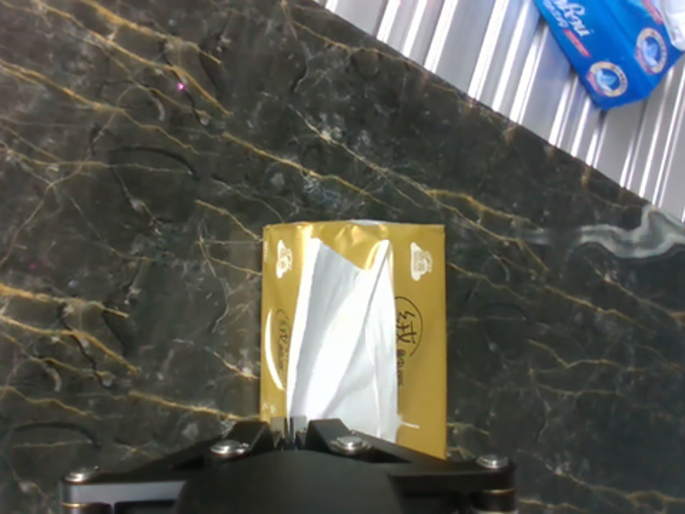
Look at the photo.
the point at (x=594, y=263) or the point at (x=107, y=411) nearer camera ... the point at (x=107, y=411)
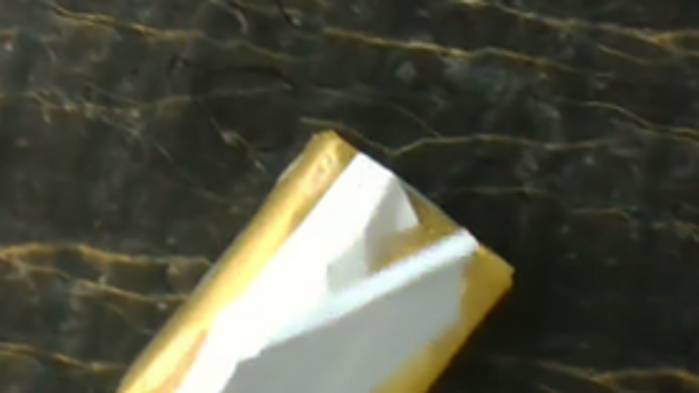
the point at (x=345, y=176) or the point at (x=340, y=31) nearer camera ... the point at (x=345, y=176)
